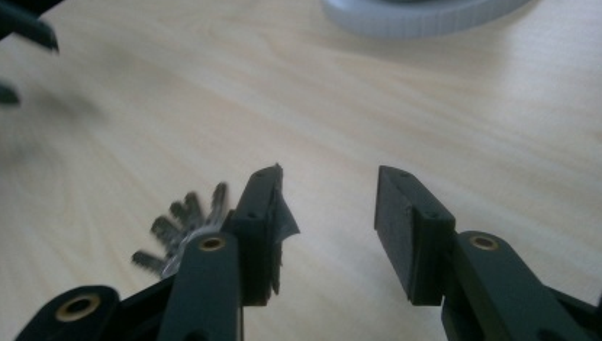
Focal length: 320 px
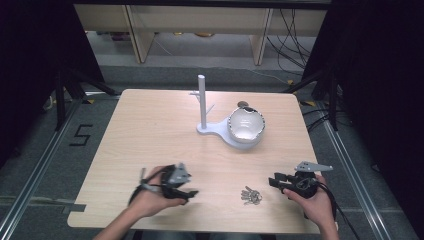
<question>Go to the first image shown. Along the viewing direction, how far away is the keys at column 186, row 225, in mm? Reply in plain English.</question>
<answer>Relative to the camera, the keys at column 186, row 225 sits at a depth of 175 mm.</answer>
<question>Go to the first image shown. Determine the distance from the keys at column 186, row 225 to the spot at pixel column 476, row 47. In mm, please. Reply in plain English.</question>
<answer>The segment joining the keys at column 186, row 225 and the spot at pixel column 476, row 47 has a length of 192 mm.</answer>
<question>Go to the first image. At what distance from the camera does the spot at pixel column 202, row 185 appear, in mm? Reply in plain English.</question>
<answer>Seen from the camera, the spot at pixel column 202, row 185 lies at a depth of 188 mm.</answer>
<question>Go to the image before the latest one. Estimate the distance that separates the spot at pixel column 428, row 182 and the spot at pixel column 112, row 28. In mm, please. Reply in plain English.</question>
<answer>The distance separating the spot at pixel column 428, row 182 and the spot at pixel column 112, row 28 is roughly 415 mm.</answer>
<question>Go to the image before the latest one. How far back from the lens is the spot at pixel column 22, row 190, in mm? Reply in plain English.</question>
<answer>In camera coordinates, the spot at pixel column 22, row 190 has a depth of 249 mm.</answer>
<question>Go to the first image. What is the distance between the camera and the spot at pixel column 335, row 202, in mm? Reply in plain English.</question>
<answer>Relative to the camera, the spot at pixel column 335, row 202 sits at a depth of 152 mm.</answer>
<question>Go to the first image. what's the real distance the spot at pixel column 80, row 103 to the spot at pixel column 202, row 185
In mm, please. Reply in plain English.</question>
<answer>The straight-line distance between the spot at pixel column 80, row 103 and the spot at pixel column 202, row 185 is 202 mm.</answer>
